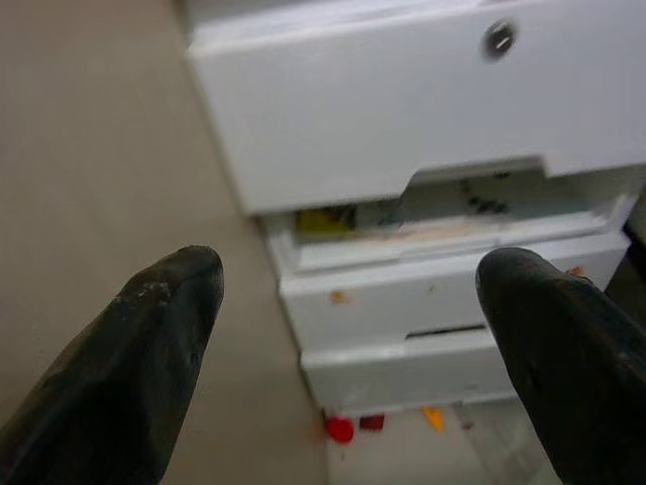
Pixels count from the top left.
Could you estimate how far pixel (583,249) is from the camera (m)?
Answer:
0.464 metres
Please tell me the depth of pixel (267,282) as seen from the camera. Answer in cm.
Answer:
43.9 centimetres
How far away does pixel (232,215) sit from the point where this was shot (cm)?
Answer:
35.2 centimetres
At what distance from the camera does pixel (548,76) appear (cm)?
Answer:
29.3 centimetres
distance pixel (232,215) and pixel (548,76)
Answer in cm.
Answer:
26.6 centimetres
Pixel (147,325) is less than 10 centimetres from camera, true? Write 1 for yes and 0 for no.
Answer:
1
